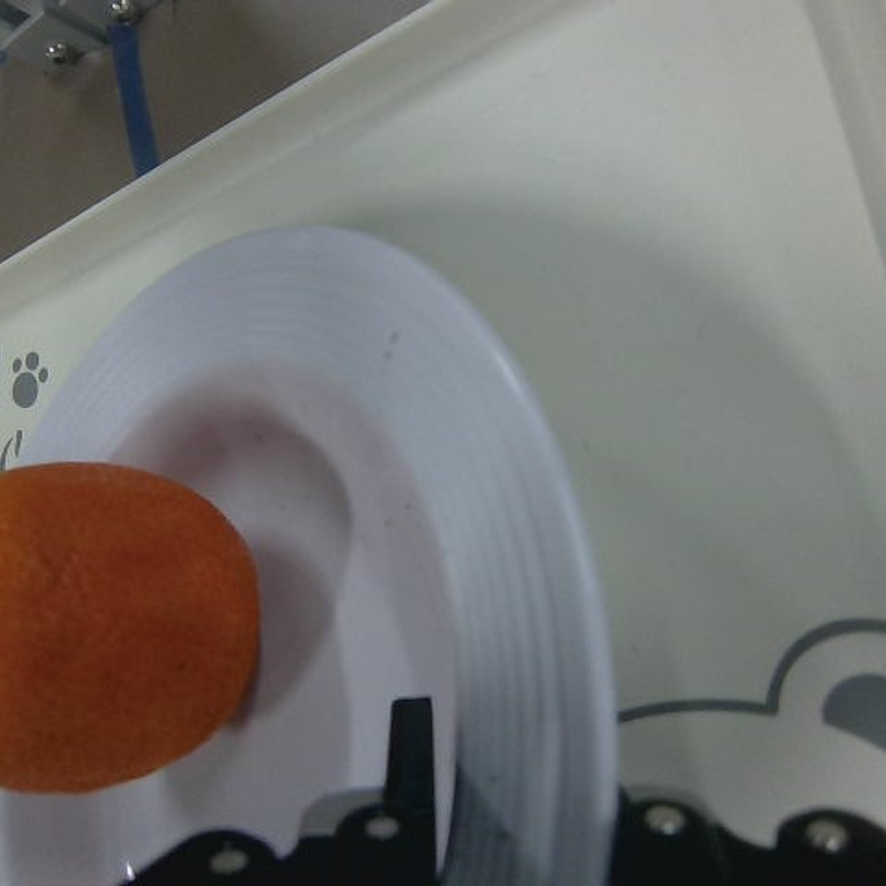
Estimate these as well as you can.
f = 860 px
Q: In camera terms, does the TCP go up or down to point at the plate at <299, 373>?
A: Up
Q: Robot, how far forward along the tool axis is the plate at <299, 373> from your fingertips? Give it in centimeters.
A: 3.5 cm
Q: The orange at <83, 641> - up or down from the gripper's centerline in the wrist image?
A: Up
